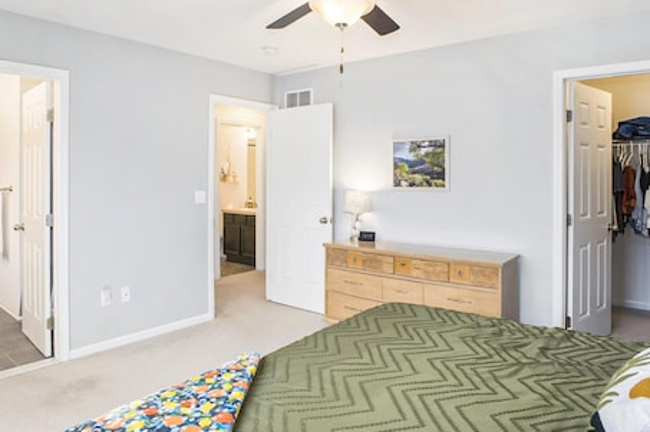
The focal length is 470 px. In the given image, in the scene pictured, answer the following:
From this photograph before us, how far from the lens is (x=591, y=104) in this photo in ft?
12.4

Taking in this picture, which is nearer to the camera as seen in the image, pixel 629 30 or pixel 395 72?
pixel 629 30

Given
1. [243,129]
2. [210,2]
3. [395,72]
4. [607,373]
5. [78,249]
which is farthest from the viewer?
[243,129]

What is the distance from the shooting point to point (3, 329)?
4.24m

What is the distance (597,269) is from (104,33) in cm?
443

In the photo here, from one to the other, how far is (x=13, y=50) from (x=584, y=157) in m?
4.27

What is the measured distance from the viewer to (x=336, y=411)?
4.86ft

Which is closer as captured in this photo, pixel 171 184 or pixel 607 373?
pixel 607 373

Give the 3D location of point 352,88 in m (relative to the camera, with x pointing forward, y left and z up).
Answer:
(4.60, -0.27, 1.27)

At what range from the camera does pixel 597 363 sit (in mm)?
1819

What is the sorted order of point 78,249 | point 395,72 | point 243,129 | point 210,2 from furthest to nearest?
point 243,129 → point 395,72 → point 78,249 → point 210,2

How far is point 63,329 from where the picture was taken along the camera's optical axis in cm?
358

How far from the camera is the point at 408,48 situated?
4061 millimetres

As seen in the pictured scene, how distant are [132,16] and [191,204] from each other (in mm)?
1737

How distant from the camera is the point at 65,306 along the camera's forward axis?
3581 millimetres

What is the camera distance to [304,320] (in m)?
4.52

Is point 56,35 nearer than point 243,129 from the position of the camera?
Yes

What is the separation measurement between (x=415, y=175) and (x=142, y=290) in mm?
2562

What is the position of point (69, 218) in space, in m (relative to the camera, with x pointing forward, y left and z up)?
(3.55, 1.91, -0.01)

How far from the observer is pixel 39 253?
3745 millimetres

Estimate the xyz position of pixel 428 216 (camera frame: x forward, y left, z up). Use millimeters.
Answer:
(4220, -915, 9)

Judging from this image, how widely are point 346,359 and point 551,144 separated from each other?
2.55 meters

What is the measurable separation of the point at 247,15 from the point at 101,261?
222 centimetres
